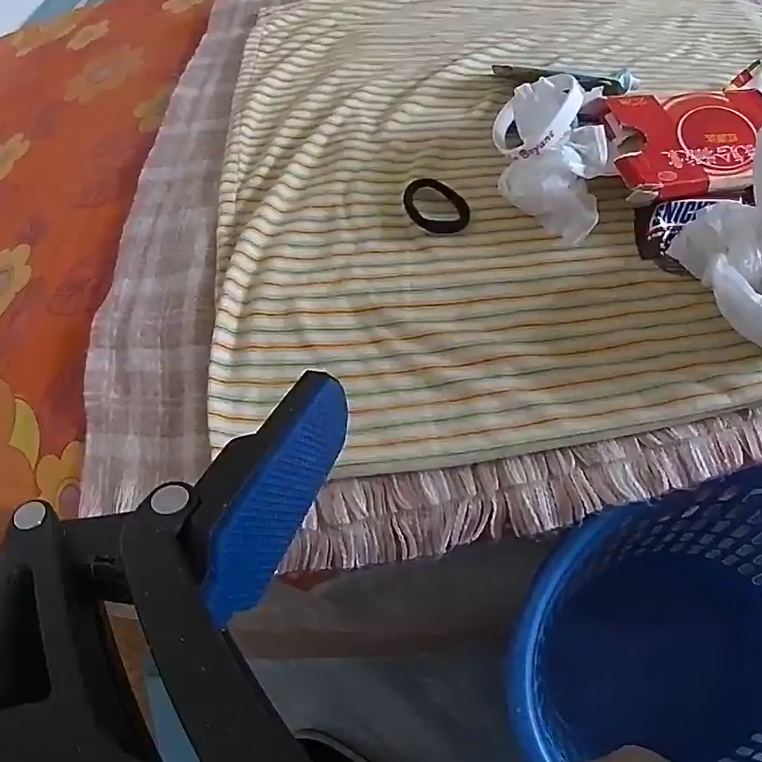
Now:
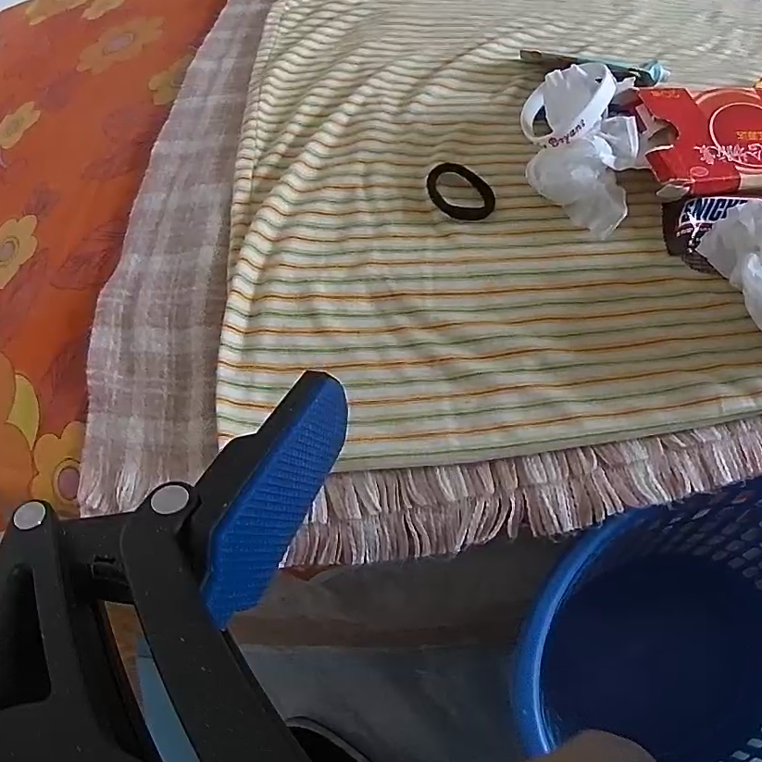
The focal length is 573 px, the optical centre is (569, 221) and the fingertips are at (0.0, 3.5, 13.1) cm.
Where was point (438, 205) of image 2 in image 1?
[415, 220]
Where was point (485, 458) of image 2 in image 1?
[467, 462]
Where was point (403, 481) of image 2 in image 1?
[389, 487]
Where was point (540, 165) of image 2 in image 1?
[511, 177]
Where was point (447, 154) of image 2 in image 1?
[423, 169]
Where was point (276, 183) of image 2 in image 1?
[259, 205]
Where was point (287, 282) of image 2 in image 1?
[273, 300]
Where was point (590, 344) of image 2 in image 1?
[566, 348]
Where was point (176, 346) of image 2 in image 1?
[168, 365]
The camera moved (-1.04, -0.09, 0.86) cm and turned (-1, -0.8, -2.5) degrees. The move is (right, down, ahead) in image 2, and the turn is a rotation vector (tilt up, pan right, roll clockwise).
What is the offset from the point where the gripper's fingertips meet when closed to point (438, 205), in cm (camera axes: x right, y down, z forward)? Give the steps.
Match in image 1: (415, 220)
Lens distortion: too large to triangulate
Depth by eye ≈ 30.6 cm
Right of the camera = (x - centre x) × depth / focal length = (438 - 569) × 30.6 / 573 = -7.0 cm
Down from the camera = (y - centre y) × depth / focal length = (205 - 221) × 30.6 / 573 = -0.9 cm
From the fingertips = (right, down, depth) - fingertips = (-7.0, -0.9, 30.6) - (0.0, 3.5, 13.1) = (-7.0, -4.4, 17.5) cm
Between the fingers? no
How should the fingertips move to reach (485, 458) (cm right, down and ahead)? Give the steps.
Match in image 1: (467, 462)
Lens distortion: too large to triangulate
Depth by eye ≈ 22.6 cm
Right of the camera ≈ -3.5 cm
Down from the camera ≈ 10.1 cm
From the fingertips = (right, down, depth) - fingertips = (-3.5, 10.1, 22.6) - (0.0, 3.5, 13.1) = (-3.5, 6.6, 9.5) cm
Between the fingers? no
